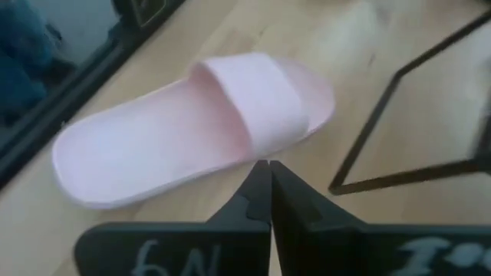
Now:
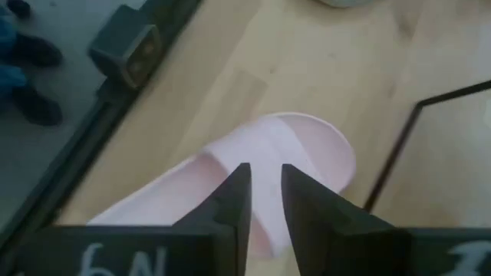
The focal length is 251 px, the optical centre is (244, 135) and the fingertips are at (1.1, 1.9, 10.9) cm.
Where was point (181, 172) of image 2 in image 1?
[173, 89]
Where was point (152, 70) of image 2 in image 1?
[161, 21]
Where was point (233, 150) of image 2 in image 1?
[229, 67]
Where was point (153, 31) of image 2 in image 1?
out of view
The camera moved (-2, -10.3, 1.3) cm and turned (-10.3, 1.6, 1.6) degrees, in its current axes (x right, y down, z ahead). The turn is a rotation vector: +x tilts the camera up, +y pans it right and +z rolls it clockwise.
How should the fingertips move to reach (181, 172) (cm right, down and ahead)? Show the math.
Match in image 1: (173, 89)
Lens distortion: small
With the camera's turn undone = (173, 89) rotated by (10.3, -1.6, -1.6) degrees = (160, 42)
Shift in y = 42 - 172 = -130 px
Pixels from centre = 42 - 135 = -93 px
Depth = (focal length * move down - pixels from centre * move ahead) / shift = (251 * (-10.3) - (-93) * 1.3) / (-130) = (-2585.3 - (-120.9)) / (-130) = -2464.4 / (-130) = 19.0 cm
Right of the camera = (x - centre x) * depth / focal length = (181 - 244) * 19.0 / 251 = -4.8 cm
Down from the camera = (y - centre y) * depth / focal length = (172 - 135) * 19.0 / 251 = 2.8 cm
From the fingertips = (right, down, depth) - fingertips = (-4.8, 2.8, 19.0) - (1.1, 1.9, 10.9) = (-5.9, 0.9, 8.1) cm
If I closed now, would that point be between the fingertips? no
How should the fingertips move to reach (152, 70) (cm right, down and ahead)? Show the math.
Match in image 1: (161, 21)
Lens distortion: small
With the camera's turn undone = (161, 21) rotated by (10.3, -1.6, -1.6) degrees = (139, -38)
Shift in y = -38 - 70 = -108 px
Pixels from centre = -38 - 135 = -173 px
Depth = (focal length * move down - pixels from centre * move ahead) / shift = (251 * (-10.3) - (-173) * 1.3) / (-108) = (-2585.3 - (-224.9)) / (-108) = -2360.4 / (-108) = 21.9 cm
Right of the camera = (x - centre x) * depth / focal length = (152 - 244) * 21.9 / 251 = -8.0 cm
Down from the camera = (y - centre y) * depth / focal length = (70 - 135) * 21.9 / 251 = -5.7 cm
From the fingertips = (right, down, depth) - fingertips = (-8.0, -5.7, 21.9) - (1.1, 1.9, 10.9) = (-9.1, -7.6, 11.0) cm
If I closed now, would that point be between the fingertips? no
